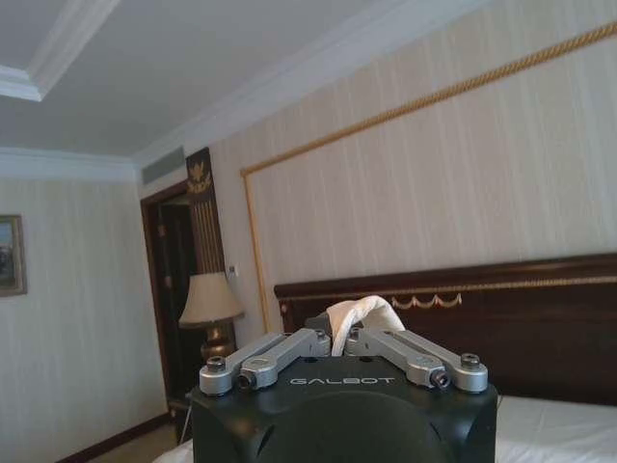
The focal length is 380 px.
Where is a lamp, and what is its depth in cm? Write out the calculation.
Location: (211, 300)
Edges: (184, 309), (230, 320)
Span in pixels = √((230 − 184)² + (320 − 309)²) = 47 px
Physical span ≈ 31.9 cm
Depth = focal length × physical span / span in pixels = 380 × 31.9 / 47 = 257.9 cm
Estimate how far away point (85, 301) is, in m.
3.168
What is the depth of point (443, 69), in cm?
172.6
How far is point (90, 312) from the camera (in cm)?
318.1
